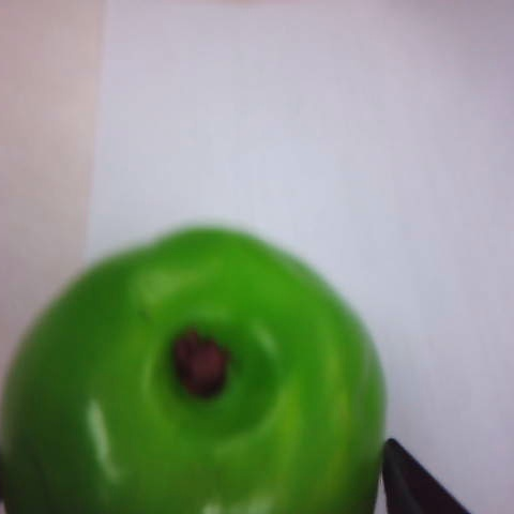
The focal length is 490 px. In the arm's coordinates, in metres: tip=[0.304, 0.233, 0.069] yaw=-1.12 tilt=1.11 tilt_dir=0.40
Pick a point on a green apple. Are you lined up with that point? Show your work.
Green apple: at (193, 397)
Where the gripper would land if it went straight down: (191, 445)
Offset right in the image ≈ -0.001 m
Offset up in the image ≈ 0.003 m
Image right, in the arm's axes = (cos(yaw), sin(yaw)) = (cos(-1.12), sin(-1.12)) = (0.436, -0.900)
Image up, in the arm's axes = (-sin(yaw), cos(yaw)) = (0.900, 0.436)
Move = offset right · image right + offset up · image up = -0.001 · (0.436, -0.900) + 0.003 · (0.900, 0.436) = (0.002, 0.002) m
Target = tip + move = (0.304, 0.233) + (0.002, 0.002) = (0.306, 0.235) m
Length of the move = √(0.002² + 0.002²) = 0.003 m
Lined up (within 0.02 m)? 0.003 < 0.02, so yes
